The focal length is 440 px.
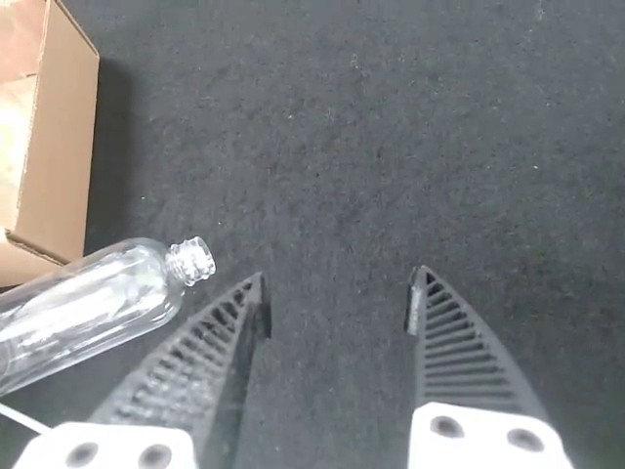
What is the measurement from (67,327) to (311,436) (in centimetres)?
11.2

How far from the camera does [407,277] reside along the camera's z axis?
8.02 inches

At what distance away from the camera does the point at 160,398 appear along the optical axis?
0.09 metres

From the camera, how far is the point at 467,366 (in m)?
0.10

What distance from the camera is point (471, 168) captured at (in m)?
0.22

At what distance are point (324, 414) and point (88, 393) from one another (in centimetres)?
11.2

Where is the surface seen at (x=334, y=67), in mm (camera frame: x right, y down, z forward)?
(17, -95, 261)

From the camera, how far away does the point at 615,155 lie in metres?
0.21

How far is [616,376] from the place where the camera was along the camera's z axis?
0.570 ft

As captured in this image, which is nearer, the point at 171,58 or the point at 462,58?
the point at 462,58

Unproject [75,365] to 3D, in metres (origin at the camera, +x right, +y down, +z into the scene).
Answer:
(-0.111, 0.066, 0.215)

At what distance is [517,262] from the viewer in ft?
0.65

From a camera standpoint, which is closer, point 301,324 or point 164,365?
point 164,365

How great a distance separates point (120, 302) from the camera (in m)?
0.19

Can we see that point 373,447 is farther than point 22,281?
No

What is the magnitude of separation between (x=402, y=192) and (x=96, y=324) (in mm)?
153

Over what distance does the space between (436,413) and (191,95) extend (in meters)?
0.24

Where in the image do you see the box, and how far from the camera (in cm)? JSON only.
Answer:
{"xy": [55, 126], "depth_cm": 23.9}
